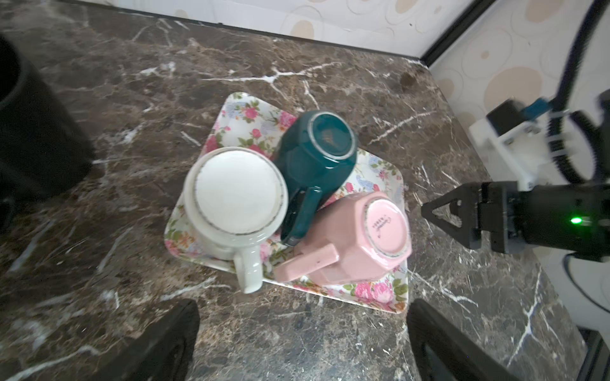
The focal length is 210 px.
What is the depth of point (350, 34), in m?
0.49
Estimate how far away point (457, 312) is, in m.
0.33
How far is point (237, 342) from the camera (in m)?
0.20
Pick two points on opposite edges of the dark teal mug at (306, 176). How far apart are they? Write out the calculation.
Actual size: about 6.8 cm
Edge pixels: (274, 152), (331, 194)
Size in the image = sqrt((331 - 274)^2 + (194 - 152)^2) = 71 px
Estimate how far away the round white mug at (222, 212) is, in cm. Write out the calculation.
Actual size: about 7.1 cm
Edge pixels: (184, 200), (275, 230)
Size in the image = sqrt((275 - 184)^2 + (230 - 200)^2) = 96 px
Depth = focal length * actual size / size in the image = 210 * 7.1 / 96 = 15.5 cm
